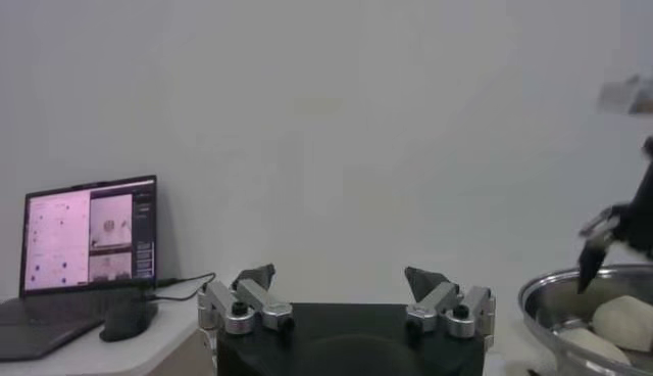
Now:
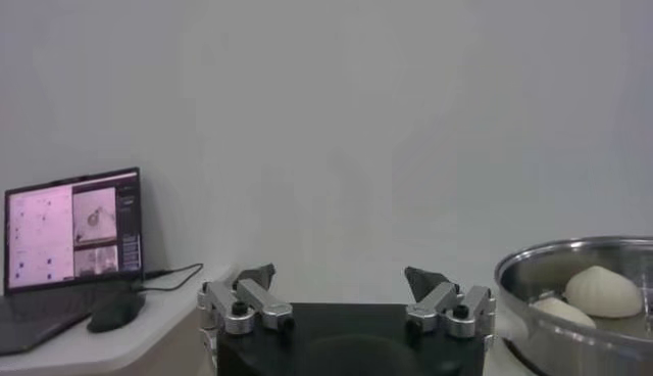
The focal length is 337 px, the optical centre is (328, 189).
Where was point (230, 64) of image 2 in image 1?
[250, 76]
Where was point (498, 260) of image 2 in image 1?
[522, 284]
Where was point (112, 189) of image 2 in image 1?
[129, 196]
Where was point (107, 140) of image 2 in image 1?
[127, 147]
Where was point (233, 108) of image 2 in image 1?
[252, 119]
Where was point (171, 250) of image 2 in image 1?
[185, 259]
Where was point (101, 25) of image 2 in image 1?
[127, 34]
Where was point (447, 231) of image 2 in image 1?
[465, 250]
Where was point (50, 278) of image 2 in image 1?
[64, 282]
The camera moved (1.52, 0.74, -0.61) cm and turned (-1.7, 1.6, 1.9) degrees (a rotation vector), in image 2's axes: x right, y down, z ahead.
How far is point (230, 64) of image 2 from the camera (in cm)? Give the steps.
In image 1: (250, 76)
Lens distortion: small
With the camera's turn undone = (250, 76) rotated by (1.7, -1.6, -1.9) degrees = (235, 67)
Shift in x = 235 - 230 = 5 px, too small to triangulate
Estimated depth ≈ 71.5 cm
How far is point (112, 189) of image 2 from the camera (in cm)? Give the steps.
In image 1: (129, 196)
Lens distortion: small
With the camera's turn undone = (129, 196) rotated by (1.7, -1.6, -1.9) degrees = (116, 193)
Shift in x = 116 - 112 = 4 px, too small to triangulate
Estimated depth ≈ 73.7 cm
